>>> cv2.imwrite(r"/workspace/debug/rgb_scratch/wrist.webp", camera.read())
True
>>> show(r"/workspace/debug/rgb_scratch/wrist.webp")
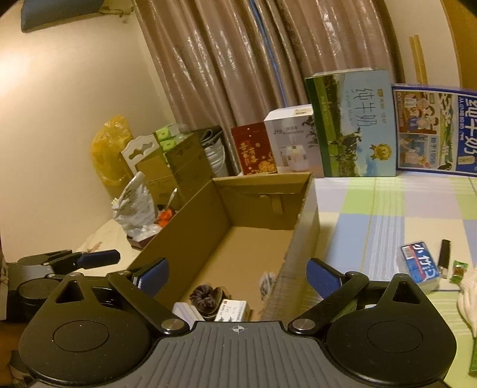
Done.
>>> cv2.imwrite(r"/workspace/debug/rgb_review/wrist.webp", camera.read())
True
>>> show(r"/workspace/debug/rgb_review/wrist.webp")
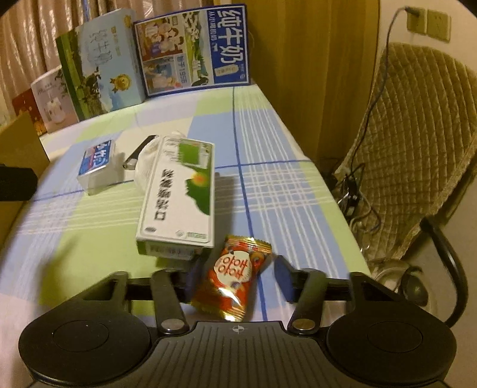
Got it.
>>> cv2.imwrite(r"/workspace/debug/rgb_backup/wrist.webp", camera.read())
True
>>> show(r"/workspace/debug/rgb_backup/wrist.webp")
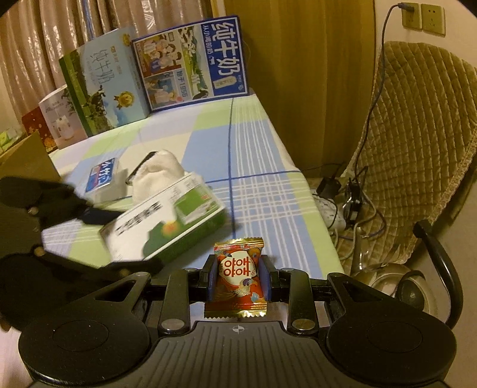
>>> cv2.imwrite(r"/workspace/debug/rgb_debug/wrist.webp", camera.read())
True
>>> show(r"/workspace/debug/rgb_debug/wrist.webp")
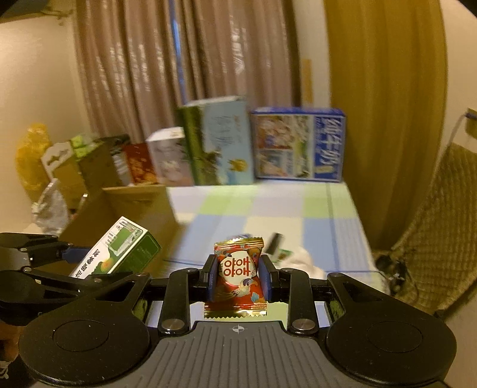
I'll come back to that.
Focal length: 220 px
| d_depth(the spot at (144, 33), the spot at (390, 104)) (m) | 0.63 |
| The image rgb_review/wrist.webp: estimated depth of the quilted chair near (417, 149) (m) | 0.43 |
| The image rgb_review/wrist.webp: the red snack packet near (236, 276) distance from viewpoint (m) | 0.15 |
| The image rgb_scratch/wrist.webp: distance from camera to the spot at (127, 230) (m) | 1.11 |
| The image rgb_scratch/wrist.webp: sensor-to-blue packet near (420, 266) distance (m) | 0.24 |
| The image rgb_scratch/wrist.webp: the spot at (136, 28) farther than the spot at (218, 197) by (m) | 0.96 |
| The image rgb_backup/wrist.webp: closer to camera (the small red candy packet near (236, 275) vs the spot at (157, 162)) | small red candy packet near (236, 275) |
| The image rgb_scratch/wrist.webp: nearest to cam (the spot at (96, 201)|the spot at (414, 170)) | spot at (414, 170) |
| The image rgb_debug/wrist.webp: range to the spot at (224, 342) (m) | 0.05 |
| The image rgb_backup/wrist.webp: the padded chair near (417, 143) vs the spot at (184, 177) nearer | spot at (184, 177) |
